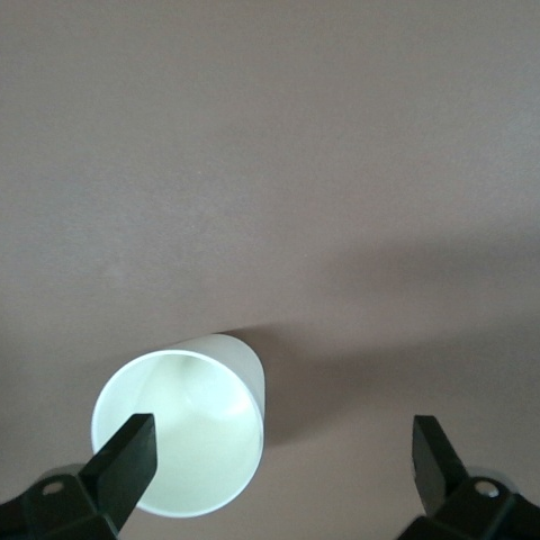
<question>Distance between end-effector fingertips and the white cup at (201,387)?</question>
<answer>About 124 mm</answer>
